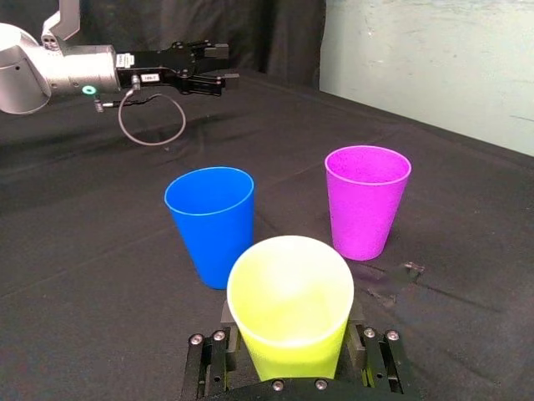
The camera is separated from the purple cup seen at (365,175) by 290 mm.
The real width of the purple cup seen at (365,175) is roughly 55 mm.
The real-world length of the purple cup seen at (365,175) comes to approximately 95 mm.
